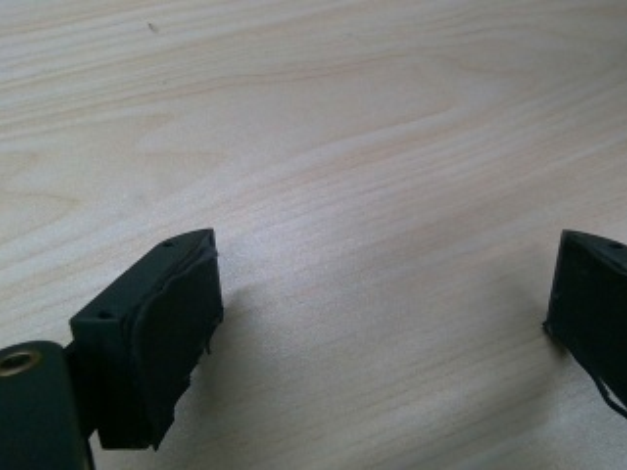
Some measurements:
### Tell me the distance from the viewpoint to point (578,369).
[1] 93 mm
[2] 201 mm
1

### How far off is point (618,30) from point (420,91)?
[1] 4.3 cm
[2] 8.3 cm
2

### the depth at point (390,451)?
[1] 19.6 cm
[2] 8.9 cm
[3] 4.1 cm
2

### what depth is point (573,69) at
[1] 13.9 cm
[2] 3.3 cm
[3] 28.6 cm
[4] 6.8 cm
1

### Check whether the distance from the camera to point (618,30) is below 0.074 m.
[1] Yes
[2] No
2

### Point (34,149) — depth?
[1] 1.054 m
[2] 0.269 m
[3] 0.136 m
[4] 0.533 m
3

